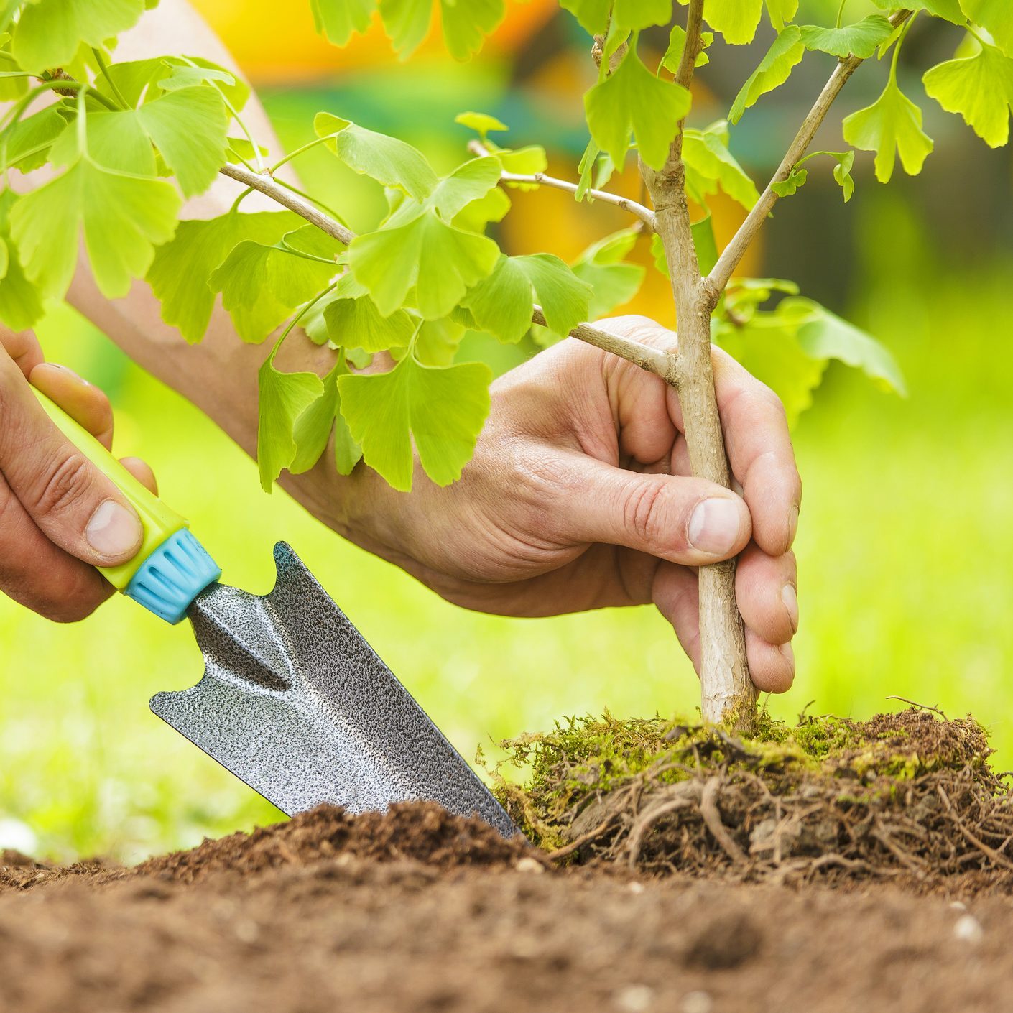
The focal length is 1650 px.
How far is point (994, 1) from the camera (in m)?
0.413
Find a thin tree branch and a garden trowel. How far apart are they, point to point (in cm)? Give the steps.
Thin tree branch: at (346, 236), depth ≈ 45.4 cm
Garden trowel: at (284, 680), depth ≈ 51.1 cm
Difference across the image ≈ 13.1 cm
Depth difference = 51.1 - 45.4 = 5.7 cm
Total distance = sqrt(difference across the image^2 + depth difference^2) = sqrt(13.1^2 + 5.7^2) = 14.3 cm
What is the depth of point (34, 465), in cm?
50.1
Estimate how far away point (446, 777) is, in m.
0.479
